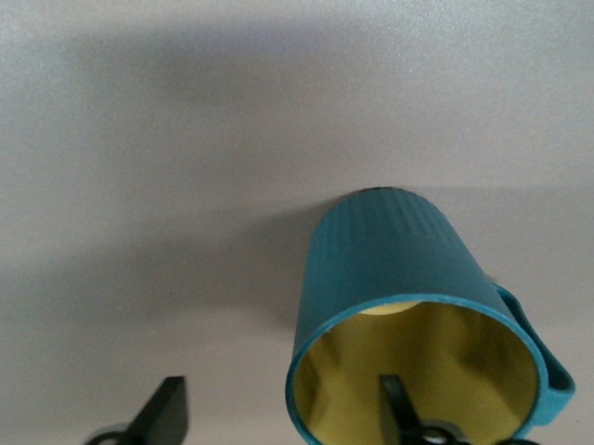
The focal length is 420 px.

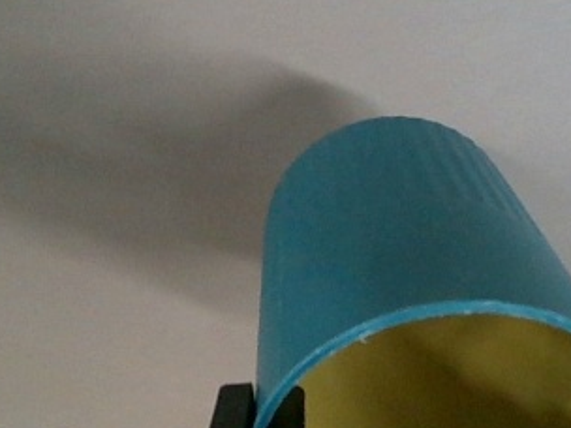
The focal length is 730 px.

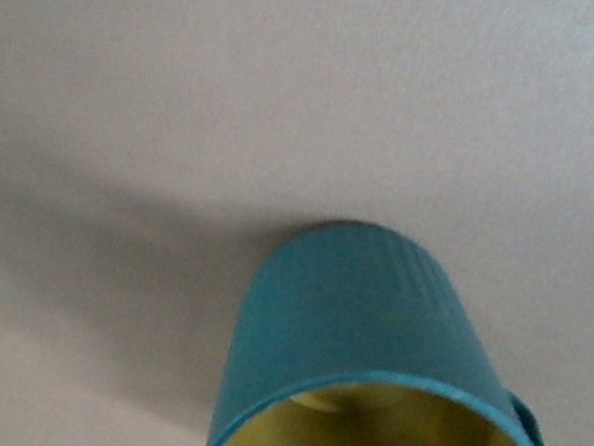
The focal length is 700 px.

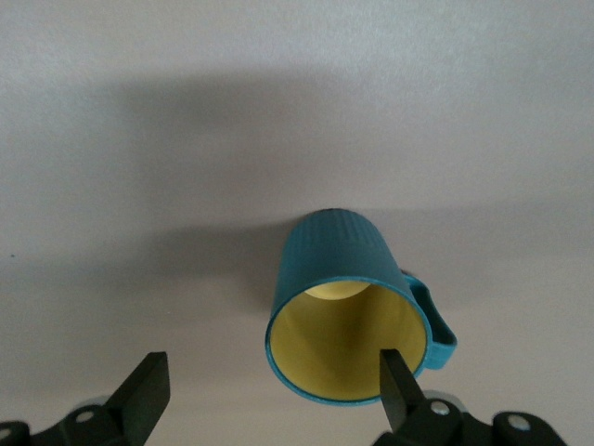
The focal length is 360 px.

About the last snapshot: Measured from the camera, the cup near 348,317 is 26 cm away.
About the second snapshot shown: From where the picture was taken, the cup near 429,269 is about 13 cm away.
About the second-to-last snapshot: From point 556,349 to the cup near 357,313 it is 12 cm.
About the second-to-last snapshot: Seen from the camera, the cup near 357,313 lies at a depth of 17 cm.
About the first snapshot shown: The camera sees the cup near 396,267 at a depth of 14 cm.
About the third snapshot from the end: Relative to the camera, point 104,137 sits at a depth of 30 cm.
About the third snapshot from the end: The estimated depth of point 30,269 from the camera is 32 cm.
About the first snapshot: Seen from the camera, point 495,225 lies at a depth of 21 cm.
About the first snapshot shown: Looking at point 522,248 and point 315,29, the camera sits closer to point 315,29.
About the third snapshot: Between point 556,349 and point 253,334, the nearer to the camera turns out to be point 253,334.
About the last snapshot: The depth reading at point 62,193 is 25 cm.
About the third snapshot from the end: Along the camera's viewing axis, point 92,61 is 29 cm out.
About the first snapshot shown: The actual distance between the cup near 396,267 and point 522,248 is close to 11 cm.
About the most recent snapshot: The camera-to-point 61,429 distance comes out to 10 cm.
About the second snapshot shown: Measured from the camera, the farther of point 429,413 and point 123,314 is point 123,314.
